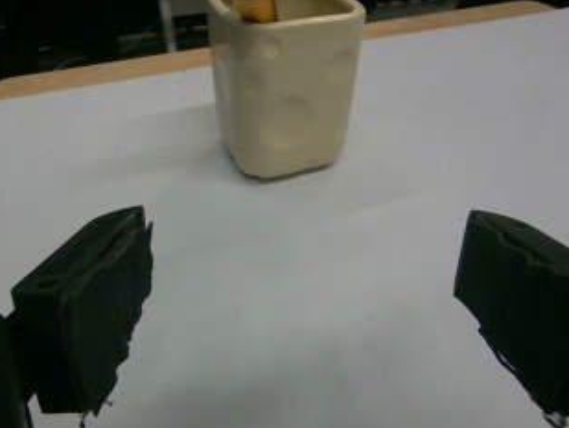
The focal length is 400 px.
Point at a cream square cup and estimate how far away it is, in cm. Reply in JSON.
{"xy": [284, 61], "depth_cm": 22.1}
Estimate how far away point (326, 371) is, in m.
0.187
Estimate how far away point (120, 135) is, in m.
0.328
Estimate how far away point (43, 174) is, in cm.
29.1
